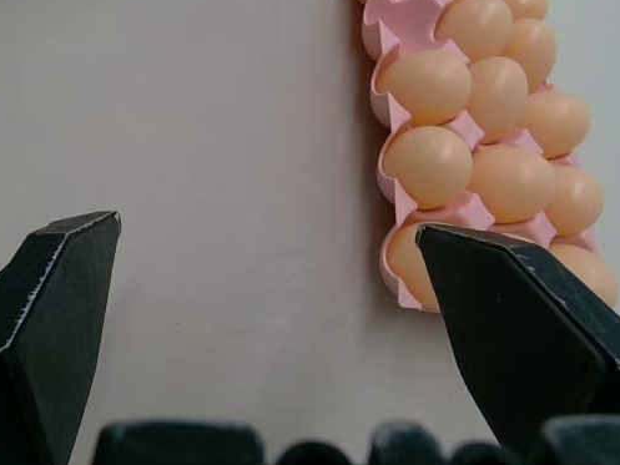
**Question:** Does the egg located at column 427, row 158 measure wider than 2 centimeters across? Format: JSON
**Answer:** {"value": true}

